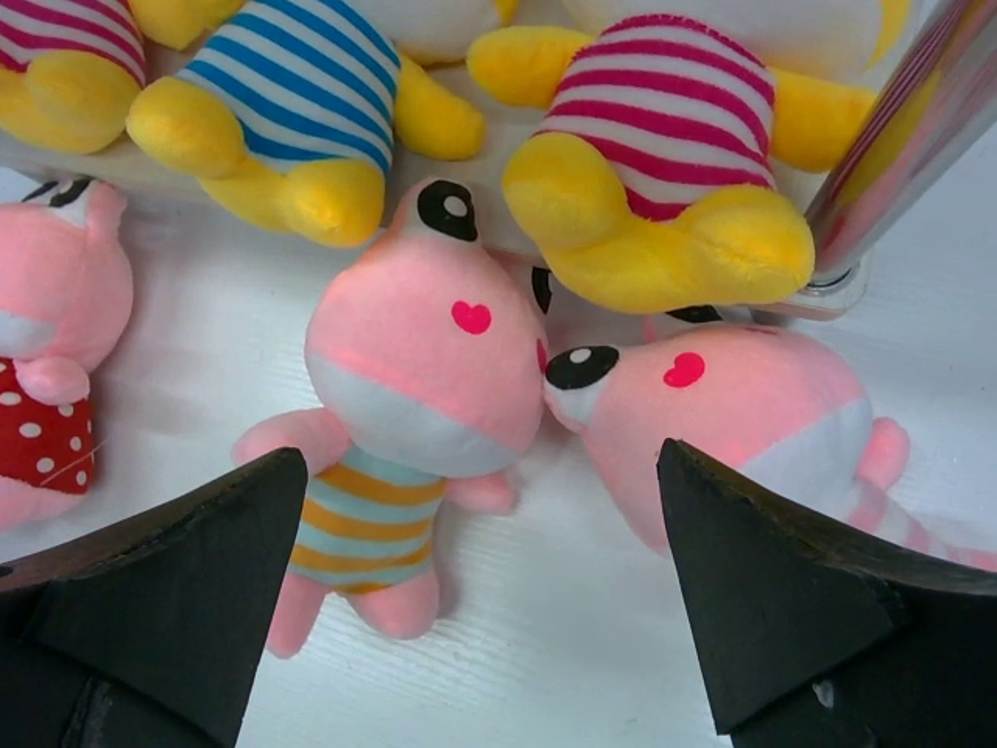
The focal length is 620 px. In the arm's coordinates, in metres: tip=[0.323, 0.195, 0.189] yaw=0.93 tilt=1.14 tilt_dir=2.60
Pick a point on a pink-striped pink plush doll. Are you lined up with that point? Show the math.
Pink-striped pink plush doll: pixel (424, 349)
Spot straight below the gripper: (561, 500)
Offset right in the picture: about -0.035 m
Offset up in the picture: about 0.047 m
Picture right, in the arm's axes = (cos(yaw), sin(yaw)) = (cos(0.93), sin(0.93)) = (0.598, 0.802)
Picture up, in the arm's axes = (-sin(yaw), cos(yaw)) = (-0.802, 0.598)
Move = offset right * picture right + offset up * picture up = -0.035 * (0.598, 0.802) + 0.047 * (-0.802, 0.598) = (-0.059, 0.000) m
New position = tip + move = (0.323, 0.195) + (-0.059, 0.000) = (0.264, 0.195) m
Length of the move = sqrt((-0.059)^2 + 0.000^2) = 0.059 m
Lined up (within 0.02 m)? 0.059 >= 0.02, so no
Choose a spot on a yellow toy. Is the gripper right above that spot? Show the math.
Yellow toy: pixel (285, 112)
Spot straight below the gripper: (561, 500)
Offset right in the picture: about -0.078 m
Offset up in the picture: about 0.129 m
Picture right, in the arm's axes = (cos(yaw), sin(yaw)) = (cos(0.93), sin(0.93)) = (0.598, 0.802)
Picture up, in the arm's axes = (-sin(yaw), cos(yaw)) = (-0.802, 0.598)
Move = offset right * picture right + offset up * picture up = -0.078 * (0.598, 0.802) + 0.129 * (-0.802, 0.598) = (-0.150, 0.015) m
New position = tip + move = (0.323, 0.195) + (-0.150, 0.015) = (0.173, 0.210) m
Length of the move = sqrt((-0.150)^2 + 0.015^2) = 0.151 m
Lined up (within 0.02 m)? 0.151 >= 0.02, so no
